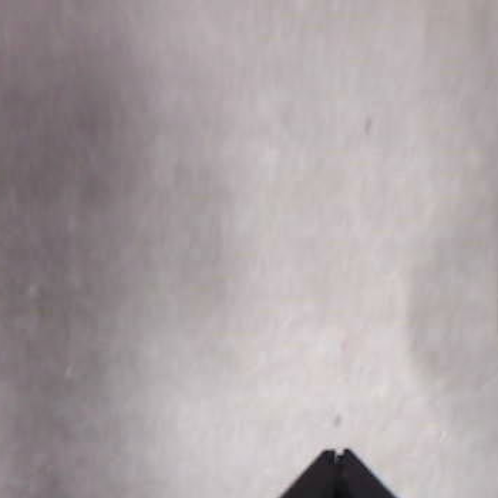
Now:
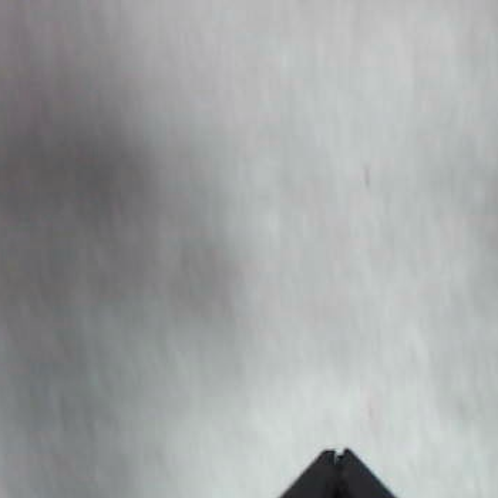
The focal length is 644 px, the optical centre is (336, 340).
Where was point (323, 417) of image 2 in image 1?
[298, 348]
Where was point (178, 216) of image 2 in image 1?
[180, 134]
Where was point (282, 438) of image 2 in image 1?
[256, 362]
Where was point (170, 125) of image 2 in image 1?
[183, 46]
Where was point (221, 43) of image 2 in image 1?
out of view
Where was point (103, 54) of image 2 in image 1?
out of view
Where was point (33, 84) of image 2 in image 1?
out of view
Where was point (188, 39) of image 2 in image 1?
out of view
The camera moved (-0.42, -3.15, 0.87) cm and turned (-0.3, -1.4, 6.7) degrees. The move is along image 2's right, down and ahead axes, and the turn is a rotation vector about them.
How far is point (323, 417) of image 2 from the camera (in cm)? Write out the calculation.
In image 1: (298, 348)
Lens distortion: small
With the camera's turn undone = (298, 348) rotated by (0.3, 1.4, -6.7) degrees = (315, 348)
Parallax in y = 348 - 417 = -69 px
Pixels from centre = 348 - 340 = 8 px
Depth = (focal length * move down - pixels from centre * move ahead) / parallax = (644 * (-3.15) - 8 * 0.87) / (-69) = (-2028.6 - 6.96) / (-69) = -2035.56 / (-69) = 29.5 cm
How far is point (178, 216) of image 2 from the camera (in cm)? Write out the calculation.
In image 1: (180, 134)
Lens distortion: small
With the camera's turn undone = (180, 134) rotated by (0.3, 1.4, -6.7) degrees = (173, 150)
Parallax in y = 150 - 216 = -66 px
Pixels from centre = 150 - 340 = -190 px
Depth = (focal length * move down - pixels from centre * move ahead) / parallax = (644 * (-3.15) - (-190) * 0.87) / (-66) = (-2028.6 - (-165.3)) / (-66) = -1863.3 / (-66) = 28.2 cm
